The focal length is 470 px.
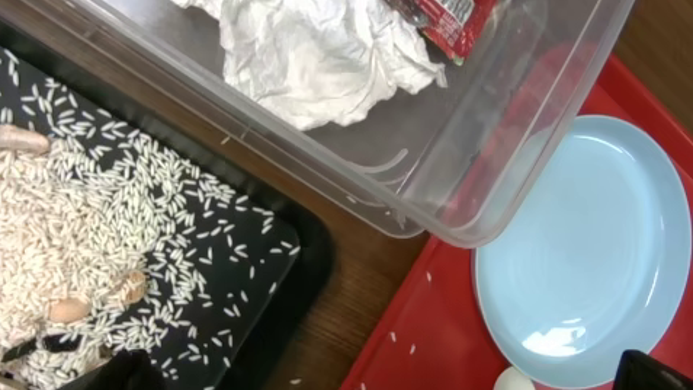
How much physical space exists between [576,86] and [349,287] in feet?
0.539

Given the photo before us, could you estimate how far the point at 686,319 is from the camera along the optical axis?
0.356 m

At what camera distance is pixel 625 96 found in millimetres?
321

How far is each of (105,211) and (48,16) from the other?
0.307 ft

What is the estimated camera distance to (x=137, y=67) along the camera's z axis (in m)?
0.244

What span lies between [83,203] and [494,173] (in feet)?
0.645

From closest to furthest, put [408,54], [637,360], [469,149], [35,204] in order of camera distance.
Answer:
[637,360] < [35,204] < [408,54] < [469,149]

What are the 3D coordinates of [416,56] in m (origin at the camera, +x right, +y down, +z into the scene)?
(0.040, -0.078, 0.264)

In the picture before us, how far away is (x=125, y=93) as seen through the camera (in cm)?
24.1

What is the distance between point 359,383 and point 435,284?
0.076m

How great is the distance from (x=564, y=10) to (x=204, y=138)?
0.651 feet

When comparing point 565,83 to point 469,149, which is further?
point 469,149

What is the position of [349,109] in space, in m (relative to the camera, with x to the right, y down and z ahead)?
(0.002, -0.046, 0.259)

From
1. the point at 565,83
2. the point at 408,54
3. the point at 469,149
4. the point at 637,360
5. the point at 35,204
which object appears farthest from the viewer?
the point at 469,149

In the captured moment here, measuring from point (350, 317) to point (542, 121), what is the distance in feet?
0.517

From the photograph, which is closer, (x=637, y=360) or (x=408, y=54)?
(x=637, y=360)

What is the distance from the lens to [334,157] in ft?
0.545

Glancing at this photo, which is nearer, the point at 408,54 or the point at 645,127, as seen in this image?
the point at 408,54

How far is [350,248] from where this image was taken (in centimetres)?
28.0

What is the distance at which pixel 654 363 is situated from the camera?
0.078 metres

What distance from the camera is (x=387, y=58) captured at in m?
0.261

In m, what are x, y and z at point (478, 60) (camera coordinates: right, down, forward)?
(0.082, -0.083, 0.288)

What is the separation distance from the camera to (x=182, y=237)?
9.93 inches
